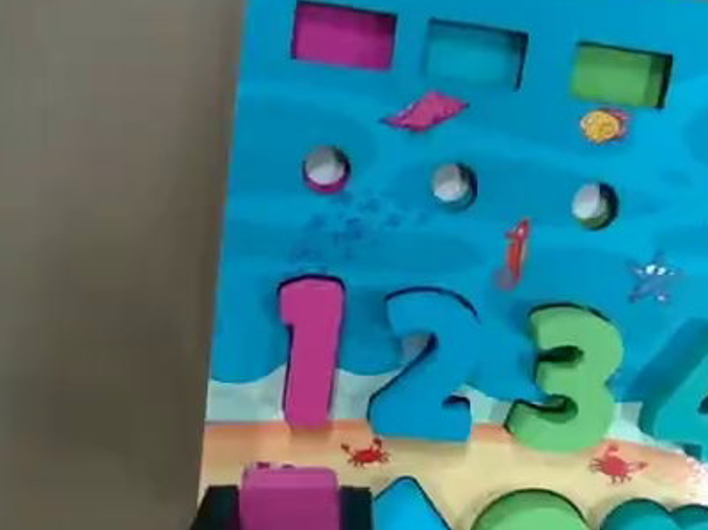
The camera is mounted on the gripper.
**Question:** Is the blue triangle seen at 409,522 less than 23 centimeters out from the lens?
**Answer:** yes

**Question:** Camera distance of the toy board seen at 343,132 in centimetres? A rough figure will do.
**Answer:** 17 centimeters

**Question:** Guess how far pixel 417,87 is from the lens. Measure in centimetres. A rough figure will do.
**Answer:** 17 centimeters

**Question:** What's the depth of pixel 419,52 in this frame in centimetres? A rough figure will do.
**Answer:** 17 centimeters

